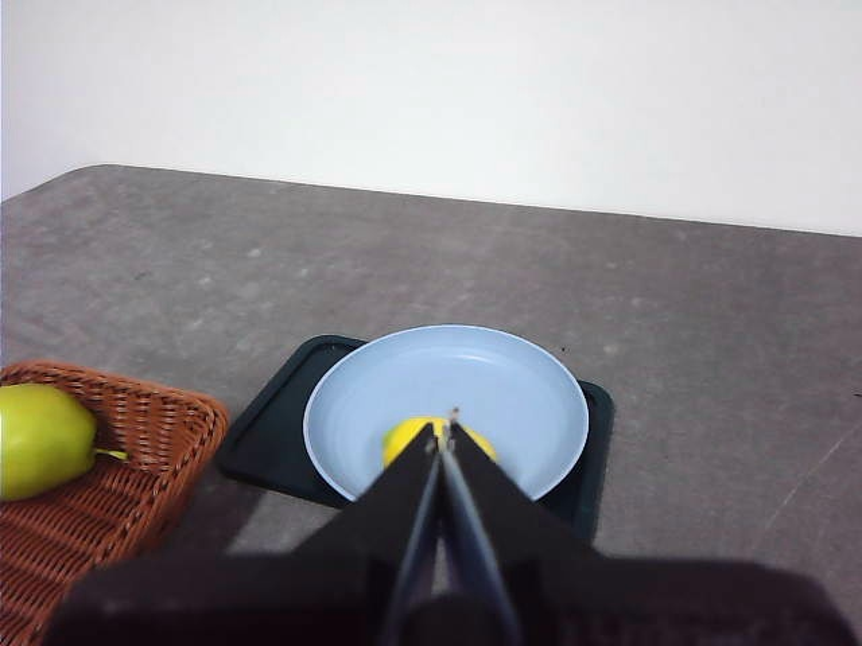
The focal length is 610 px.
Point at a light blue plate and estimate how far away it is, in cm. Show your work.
Location: (516, 396)
Opposite edges: (305, 412), (586, 412)
Apparent size = 586 - 305 = 281 px
True size ≈ 19.7 cm
Depth = focal length × true size / apparent size = 610 × 19.7 / 281 = 42.8 cm
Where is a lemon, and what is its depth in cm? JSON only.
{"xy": [393, 438], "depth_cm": 37.7}
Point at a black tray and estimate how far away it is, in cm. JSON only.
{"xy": [261, 451], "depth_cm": 44.0}
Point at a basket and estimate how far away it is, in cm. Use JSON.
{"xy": [171, 438], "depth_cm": 40.9}
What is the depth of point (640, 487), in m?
0.41
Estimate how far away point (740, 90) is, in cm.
64.1
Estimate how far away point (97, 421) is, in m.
0.42
